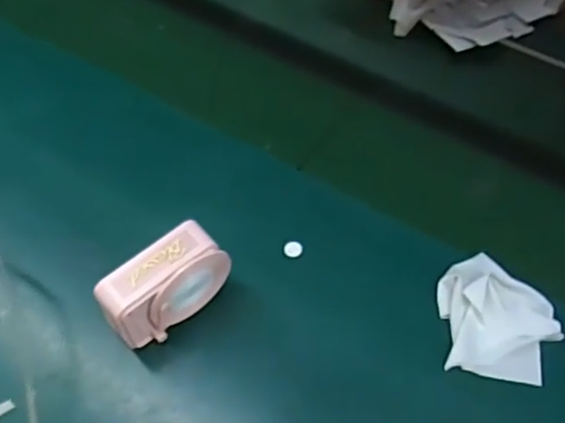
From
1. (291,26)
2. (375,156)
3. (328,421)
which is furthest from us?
(291,26)

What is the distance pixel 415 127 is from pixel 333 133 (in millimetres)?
124

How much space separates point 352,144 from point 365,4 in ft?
1.152

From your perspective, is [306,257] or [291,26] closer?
[306,257]

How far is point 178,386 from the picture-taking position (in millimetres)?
675

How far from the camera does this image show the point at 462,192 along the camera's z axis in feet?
2.669

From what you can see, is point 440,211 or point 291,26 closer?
point 440,211

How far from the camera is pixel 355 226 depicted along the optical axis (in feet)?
2.539

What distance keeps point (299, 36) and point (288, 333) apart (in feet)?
2.186

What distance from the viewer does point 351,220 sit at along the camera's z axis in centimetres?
78.0

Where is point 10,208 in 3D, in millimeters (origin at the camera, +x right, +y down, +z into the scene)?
(-321, -3, 769)

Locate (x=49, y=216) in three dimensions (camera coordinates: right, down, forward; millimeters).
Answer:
(-277, 6, 773)

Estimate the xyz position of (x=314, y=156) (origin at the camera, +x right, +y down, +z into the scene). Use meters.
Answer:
(0.044, -0.074, 0.854)

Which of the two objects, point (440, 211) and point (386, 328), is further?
point (440, 211)

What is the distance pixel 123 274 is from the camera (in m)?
0.635

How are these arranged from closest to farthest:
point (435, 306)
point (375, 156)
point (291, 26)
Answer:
point (435, 306)
point (375, 156)
point (291, 26)

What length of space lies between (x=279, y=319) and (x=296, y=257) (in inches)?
3.20

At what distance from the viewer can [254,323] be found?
0.711 meters

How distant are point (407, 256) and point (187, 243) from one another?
26.3cm

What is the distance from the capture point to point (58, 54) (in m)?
1.058

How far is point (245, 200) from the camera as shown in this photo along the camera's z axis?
0.807 metres

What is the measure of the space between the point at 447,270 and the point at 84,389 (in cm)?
42.1

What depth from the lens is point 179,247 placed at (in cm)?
65.3
